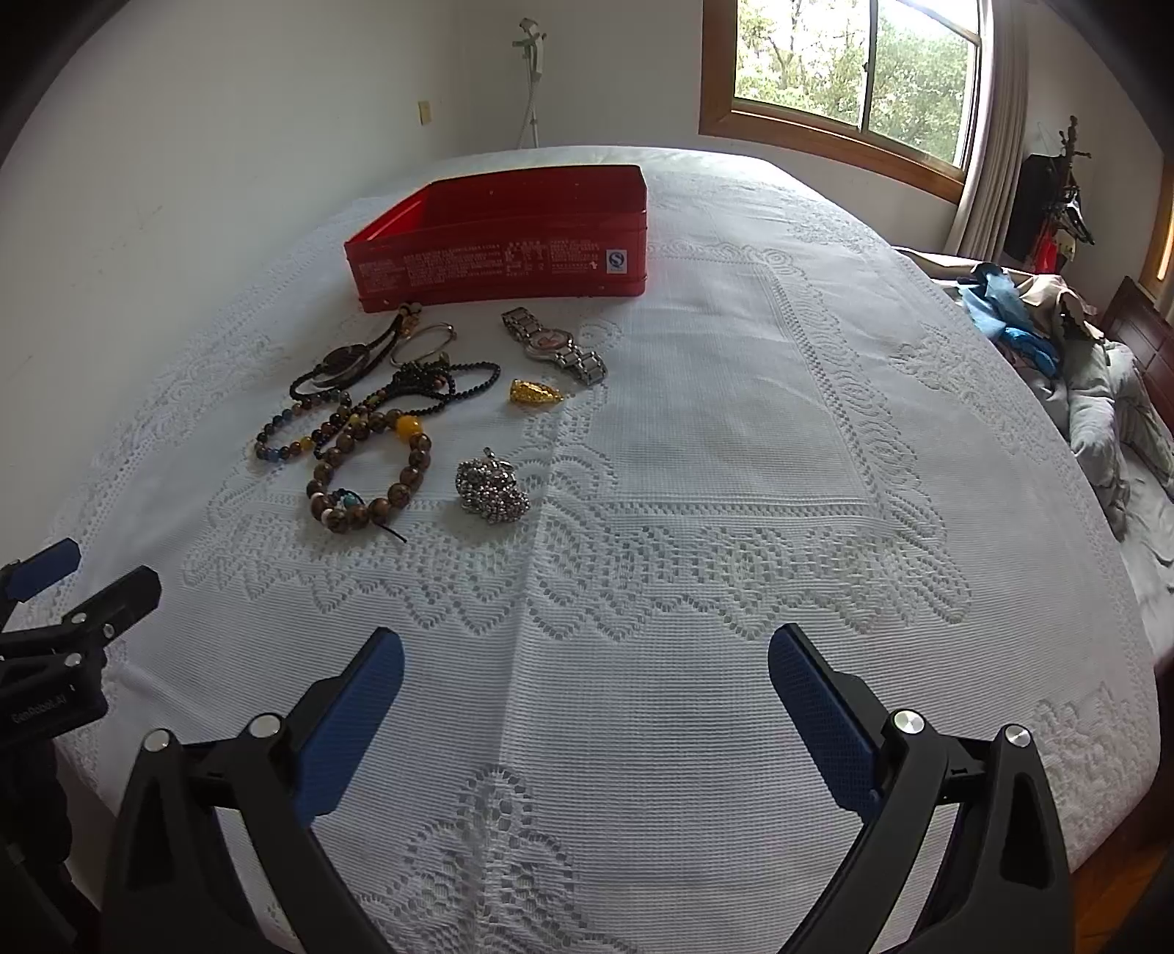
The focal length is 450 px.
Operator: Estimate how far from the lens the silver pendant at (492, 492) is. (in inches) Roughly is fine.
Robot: 7
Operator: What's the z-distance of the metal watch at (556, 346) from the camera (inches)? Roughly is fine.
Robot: 10
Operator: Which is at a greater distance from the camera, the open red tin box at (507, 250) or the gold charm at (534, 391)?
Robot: open red tin box
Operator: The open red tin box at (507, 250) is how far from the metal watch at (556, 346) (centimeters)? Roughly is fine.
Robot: 10
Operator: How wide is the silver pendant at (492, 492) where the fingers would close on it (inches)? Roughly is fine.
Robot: 1
